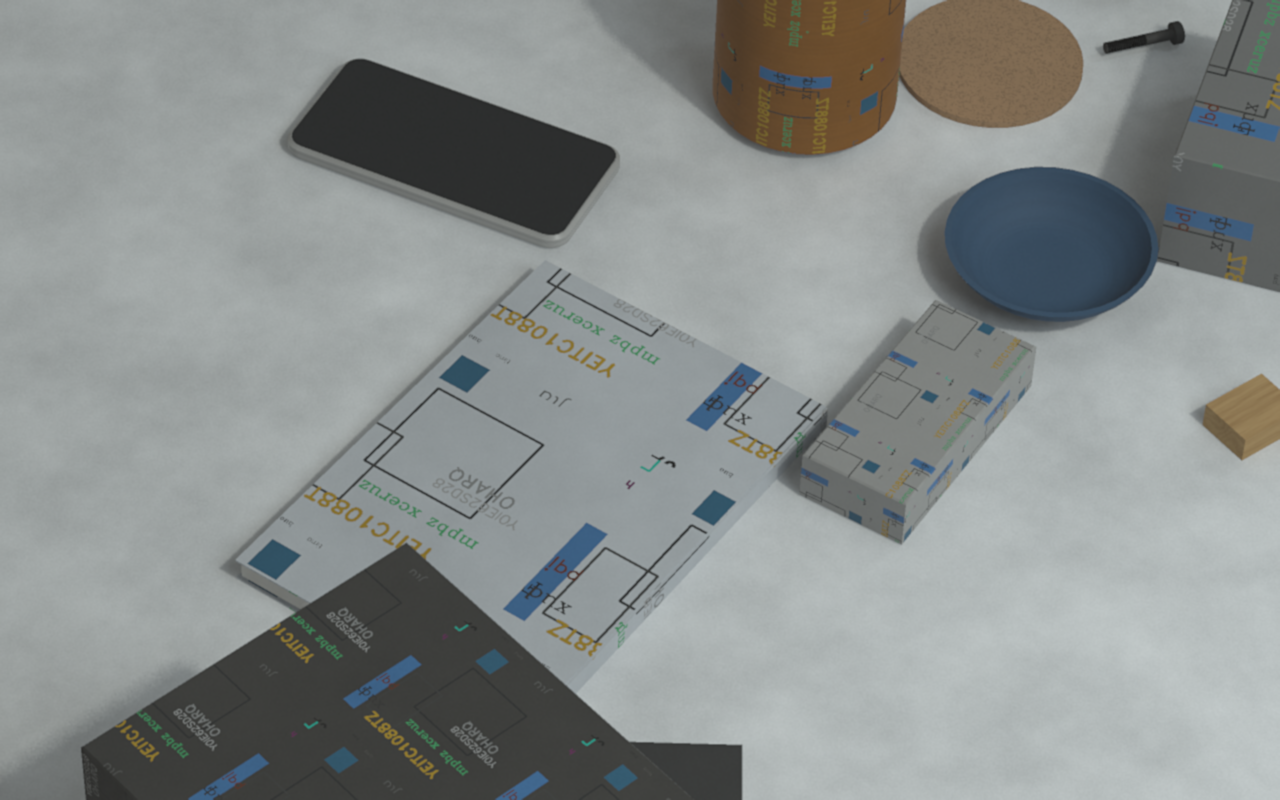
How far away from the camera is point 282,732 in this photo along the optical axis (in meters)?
1.72

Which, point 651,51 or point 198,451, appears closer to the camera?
point 198,451

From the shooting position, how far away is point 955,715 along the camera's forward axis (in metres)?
1.93

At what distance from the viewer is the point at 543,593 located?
6.412 ft

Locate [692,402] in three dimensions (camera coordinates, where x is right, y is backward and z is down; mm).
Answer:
(23, -2034, 1)

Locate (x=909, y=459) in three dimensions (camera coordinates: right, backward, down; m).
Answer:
(0.118, -1.994, 0.026)

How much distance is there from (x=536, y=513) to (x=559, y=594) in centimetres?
4.8

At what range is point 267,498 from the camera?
2.00 m

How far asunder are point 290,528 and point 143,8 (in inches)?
14.18

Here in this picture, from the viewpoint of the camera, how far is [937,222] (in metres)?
2.13

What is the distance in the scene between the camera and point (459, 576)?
6.429 ft

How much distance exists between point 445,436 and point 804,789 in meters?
0.24

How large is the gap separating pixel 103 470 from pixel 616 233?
275 millimetres

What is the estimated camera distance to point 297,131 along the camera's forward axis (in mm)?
2153

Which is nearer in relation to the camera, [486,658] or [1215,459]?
[486,658]

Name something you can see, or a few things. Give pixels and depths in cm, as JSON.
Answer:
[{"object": "phone", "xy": [454, 152], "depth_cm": 214.6}, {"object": "bowl", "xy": [1051, 243], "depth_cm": 212.2}]

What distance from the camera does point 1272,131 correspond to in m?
2.08

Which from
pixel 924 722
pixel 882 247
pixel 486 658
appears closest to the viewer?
pixel 486 658
